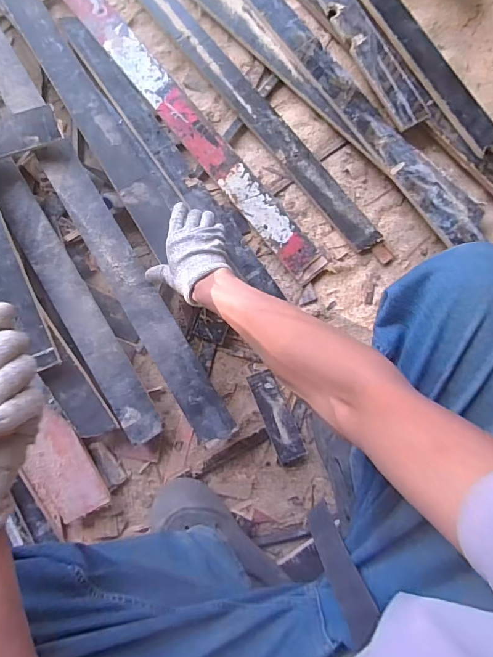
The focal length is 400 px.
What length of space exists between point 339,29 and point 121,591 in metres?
0.85

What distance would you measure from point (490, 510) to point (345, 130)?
61.3 centimetres

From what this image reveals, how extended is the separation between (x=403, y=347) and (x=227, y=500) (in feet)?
1.55

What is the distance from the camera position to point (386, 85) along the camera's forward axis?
2.140 ft

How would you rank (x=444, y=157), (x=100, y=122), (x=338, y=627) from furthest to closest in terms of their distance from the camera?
1. (x=444, y=157)
2. (x=100, y=122)
3. (x=338, y=627)

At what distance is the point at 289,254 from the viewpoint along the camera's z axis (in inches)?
27.61

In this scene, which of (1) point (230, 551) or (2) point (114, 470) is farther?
(2) point (114, 470)

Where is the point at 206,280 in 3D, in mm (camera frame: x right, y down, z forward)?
(-57, -68, 541)

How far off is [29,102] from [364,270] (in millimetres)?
663

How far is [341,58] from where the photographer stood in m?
0.68

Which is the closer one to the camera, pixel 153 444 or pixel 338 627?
pixel 338 627

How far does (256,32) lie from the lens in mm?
650

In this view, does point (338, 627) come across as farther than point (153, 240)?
No

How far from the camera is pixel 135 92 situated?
2.164 ft

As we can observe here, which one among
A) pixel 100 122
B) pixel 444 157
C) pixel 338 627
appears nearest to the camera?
pixel 338 627

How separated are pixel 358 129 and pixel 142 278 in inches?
17.24

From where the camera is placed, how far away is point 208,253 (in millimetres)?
568

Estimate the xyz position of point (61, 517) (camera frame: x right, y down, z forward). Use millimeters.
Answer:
(-330, 324, 728)

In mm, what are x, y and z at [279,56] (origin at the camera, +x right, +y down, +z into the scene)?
(57, -476, 655)

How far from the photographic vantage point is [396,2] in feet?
2.10

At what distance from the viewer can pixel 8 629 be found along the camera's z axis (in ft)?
1.01

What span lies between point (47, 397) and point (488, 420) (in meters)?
0.61

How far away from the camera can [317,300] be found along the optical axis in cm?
71.8
